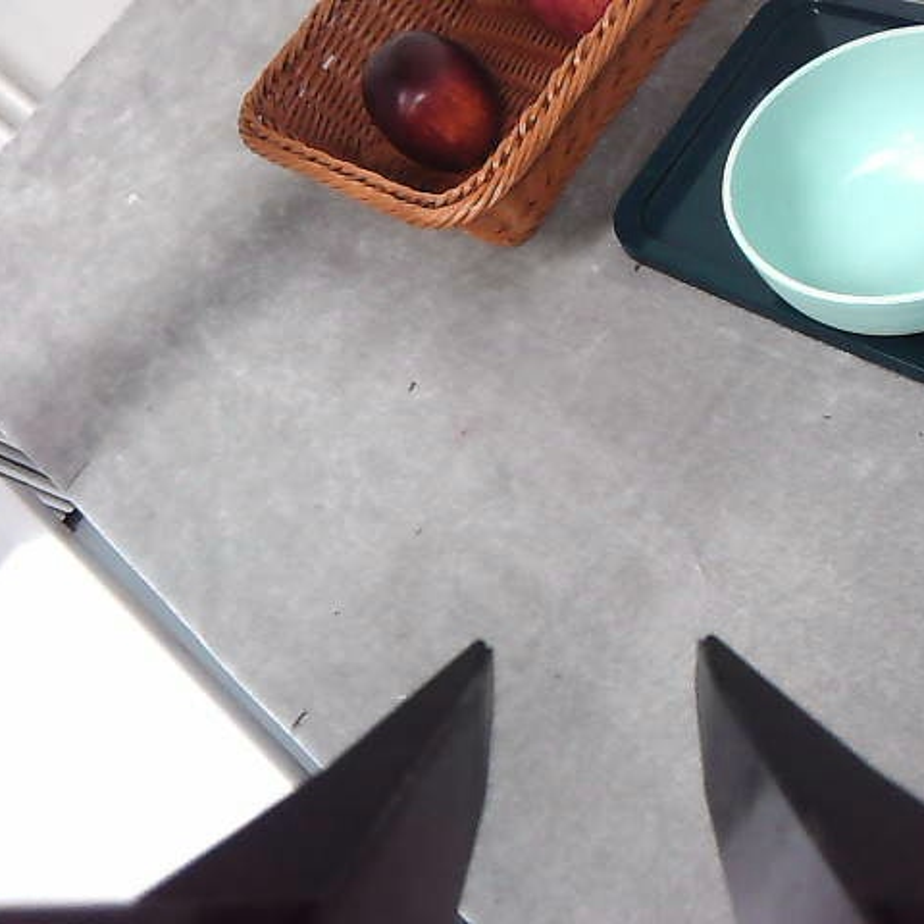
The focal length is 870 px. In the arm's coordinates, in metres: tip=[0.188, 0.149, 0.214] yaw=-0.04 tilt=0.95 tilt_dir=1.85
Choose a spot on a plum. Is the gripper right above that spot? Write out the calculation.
Plum: pixel (432, 99)
Spot straight below the gripper: (829, 826)
Error right in the picture ~ -0.135 m
Error up in the picture ~ 0.318 m
Picture right, in the arm's axes = (cos(yaw), sin(yaw)) = (cos(-0.04), sin(-0.04)) = (0.999, -0.040)
Picture up, in the arm's axes = (-sin(yaw), cos(yaw)) = (0.040, 0.999)
Move = error right * picture right + error up * picture up = -0.135 * (0.999, -0.040) + 0.318 * (0.040, 0.999) = (-0.122, 0.323) m
Target = tip + move = (0.188, 0.149) + (-0.122, 0.323) = (0.066, 0.472) m
Distance to move = sqrt((-0.122)**2 + 0.323**2) = 0.345 m
Lined up (within 0.02 m)? 0.345 >= 0.02, so no
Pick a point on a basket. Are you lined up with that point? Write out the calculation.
Basket: pixel (501, 183)
Spot straight below the gripper: (829, 826)
Error right in the picture ~ -0.092 m
Error up in the picture ~ 0.244 m
Picture right, in the arm's axes = (cos(yaw), sin(yaw)) = (cos(-0.04), sin(-0.04)) = (0.999, -0.040)
Picture up, in the arm's axes = (-sin(yaw), cos(yaw)) = (0.040, 0.999)
Move = error right * picture right + error up * picture up = -0.092 * (0.999, -0.040) + 0.244 * (0.040, 0.999) = (-0.082, 0.247) m
Target = tip + move = (0.188, 0.149) + (-0.082, 0.247) = (0.106, 0.396) m
Distance to move = sqrt((-0.082)**2 + 0.247**2) = 0.260 m
Lined up (within 0.02 m)? 0.260 >= 0.02, so no
